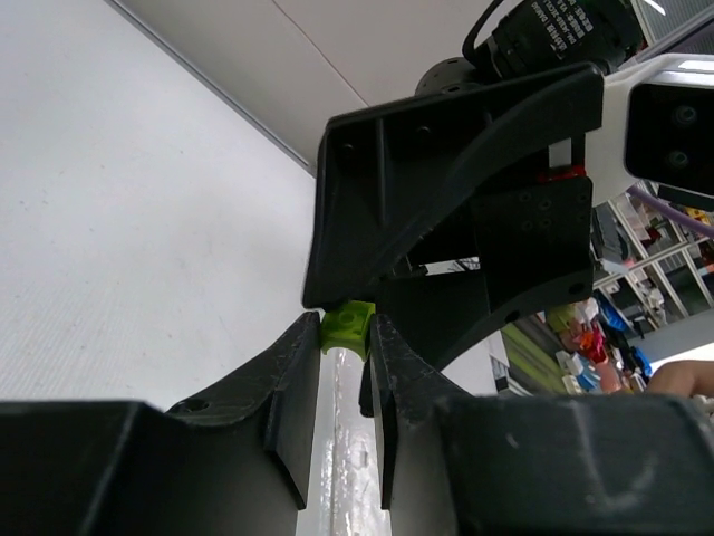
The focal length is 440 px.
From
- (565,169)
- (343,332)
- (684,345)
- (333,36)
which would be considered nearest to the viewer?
(343,332)

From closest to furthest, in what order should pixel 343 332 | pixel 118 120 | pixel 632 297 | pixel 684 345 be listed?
pixel 343 332, pixel 118 120, pixel 684 345, pixel 632 297

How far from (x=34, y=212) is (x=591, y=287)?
455 millimetres

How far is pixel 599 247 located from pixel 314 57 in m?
0.62

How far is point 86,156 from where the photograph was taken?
467 mm

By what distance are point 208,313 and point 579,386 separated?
4.33m

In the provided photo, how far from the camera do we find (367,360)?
0.10 m

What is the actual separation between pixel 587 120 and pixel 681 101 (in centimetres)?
4.3

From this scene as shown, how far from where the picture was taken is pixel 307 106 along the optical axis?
2.657ft

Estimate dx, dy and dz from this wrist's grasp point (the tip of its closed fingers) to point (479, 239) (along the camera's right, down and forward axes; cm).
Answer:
(6.1, -3.2, 5.4)

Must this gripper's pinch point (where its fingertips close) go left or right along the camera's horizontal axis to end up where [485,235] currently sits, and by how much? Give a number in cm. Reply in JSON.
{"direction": "right", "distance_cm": 6.4}

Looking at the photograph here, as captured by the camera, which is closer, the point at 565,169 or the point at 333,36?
the point at 565,169

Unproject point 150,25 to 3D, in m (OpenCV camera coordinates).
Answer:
(-0.337, -0.399, 0.692)

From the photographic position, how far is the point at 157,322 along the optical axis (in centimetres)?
43.9

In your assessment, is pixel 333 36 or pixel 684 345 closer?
pixel 333 36

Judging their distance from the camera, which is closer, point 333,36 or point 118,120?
point 118,120

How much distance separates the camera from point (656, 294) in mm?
4488

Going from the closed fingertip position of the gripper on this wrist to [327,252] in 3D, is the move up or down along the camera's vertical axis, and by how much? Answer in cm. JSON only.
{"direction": "up", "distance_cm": 2.3}

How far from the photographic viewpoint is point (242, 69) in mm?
754

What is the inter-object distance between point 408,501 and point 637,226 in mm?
5136

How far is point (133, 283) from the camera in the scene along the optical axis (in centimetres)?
43.9

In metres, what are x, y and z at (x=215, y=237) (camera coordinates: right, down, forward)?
(-0.185, -0.047, 0.557)

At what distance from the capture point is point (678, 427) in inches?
1.27

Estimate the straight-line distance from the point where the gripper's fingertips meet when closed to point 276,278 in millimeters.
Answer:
473

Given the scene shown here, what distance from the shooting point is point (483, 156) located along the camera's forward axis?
14.7cm

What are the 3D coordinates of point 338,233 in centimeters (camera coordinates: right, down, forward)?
(-0.7, -1.4, 14.9)
